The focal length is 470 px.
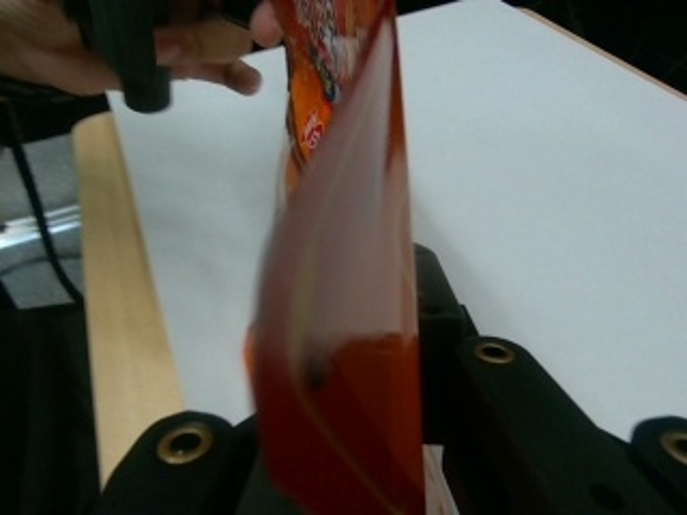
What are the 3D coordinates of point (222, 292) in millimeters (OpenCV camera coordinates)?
(-83, 24, 319)

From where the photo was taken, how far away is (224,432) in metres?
0.061

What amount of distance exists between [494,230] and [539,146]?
113 millimetres

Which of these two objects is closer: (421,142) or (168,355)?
(168,355)

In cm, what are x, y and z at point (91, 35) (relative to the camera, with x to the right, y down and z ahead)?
(-10.9, -9.6, 19.9)

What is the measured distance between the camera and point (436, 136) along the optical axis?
420mm

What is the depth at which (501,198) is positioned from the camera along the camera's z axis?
1.197ft

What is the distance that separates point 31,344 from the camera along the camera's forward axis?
1.086 ft

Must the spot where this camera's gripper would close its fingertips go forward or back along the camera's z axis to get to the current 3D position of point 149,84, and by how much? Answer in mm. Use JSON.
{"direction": "forward", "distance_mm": 92}

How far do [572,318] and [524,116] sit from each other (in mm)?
221

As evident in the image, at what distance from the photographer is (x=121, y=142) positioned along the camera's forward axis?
44.1cm

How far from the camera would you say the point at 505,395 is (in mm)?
65

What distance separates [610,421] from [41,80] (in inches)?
13.85

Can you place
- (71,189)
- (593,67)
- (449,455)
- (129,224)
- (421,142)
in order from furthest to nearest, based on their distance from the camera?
(71,189) > (593,67) > (421,142) > (129,224) > (449,455)

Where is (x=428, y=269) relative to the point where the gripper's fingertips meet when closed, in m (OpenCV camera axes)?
(0.010, -0.006, -0.011)

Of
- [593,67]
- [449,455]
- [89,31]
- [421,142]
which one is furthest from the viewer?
[593,67]

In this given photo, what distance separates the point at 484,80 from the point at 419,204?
0.199 m

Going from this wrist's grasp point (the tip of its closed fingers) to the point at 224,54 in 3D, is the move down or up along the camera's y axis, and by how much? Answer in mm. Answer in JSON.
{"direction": "up", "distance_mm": 103}

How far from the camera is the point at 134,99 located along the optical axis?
0.729 ft

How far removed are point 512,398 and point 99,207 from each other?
1.346 ft

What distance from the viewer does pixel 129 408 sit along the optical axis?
27.3cm

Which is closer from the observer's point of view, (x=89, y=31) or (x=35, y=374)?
(x=89, y=31)

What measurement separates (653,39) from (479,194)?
52.81 inches

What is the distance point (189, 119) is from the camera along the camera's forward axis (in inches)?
18.06

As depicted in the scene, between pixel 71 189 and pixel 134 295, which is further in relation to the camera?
pixel 71 189

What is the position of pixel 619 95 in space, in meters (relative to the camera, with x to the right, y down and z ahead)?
(0.266, -0.156, 0.448)

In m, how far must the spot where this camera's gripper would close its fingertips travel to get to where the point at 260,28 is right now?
0.145
